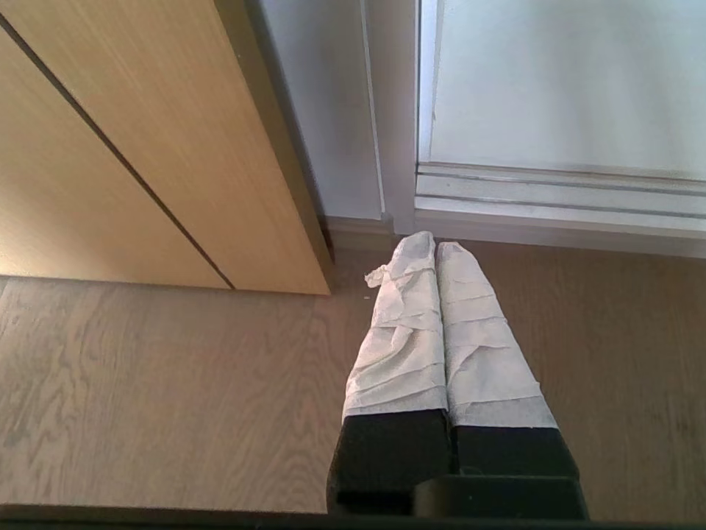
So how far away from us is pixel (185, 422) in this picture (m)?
0.660 m, roughly.
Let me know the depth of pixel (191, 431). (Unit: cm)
The camera is 65.4 cm from pixel (191, 431).
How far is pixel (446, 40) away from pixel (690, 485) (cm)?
Approximately 76.5 cm.
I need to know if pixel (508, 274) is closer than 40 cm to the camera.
No.
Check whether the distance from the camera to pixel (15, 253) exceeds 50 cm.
Yes.
